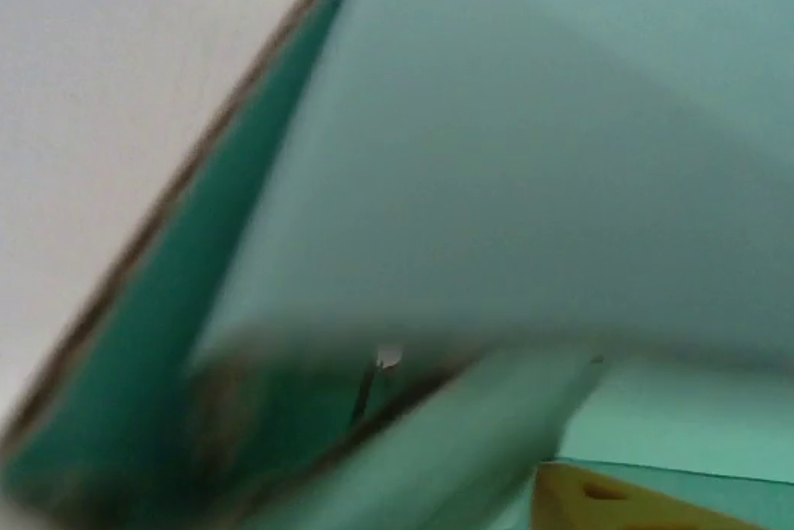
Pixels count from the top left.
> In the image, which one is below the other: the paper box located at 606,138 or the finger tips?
the finger tips
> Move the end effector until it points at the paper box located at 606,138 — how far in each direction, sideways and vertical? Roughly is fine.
3 cm right, 5 cm up
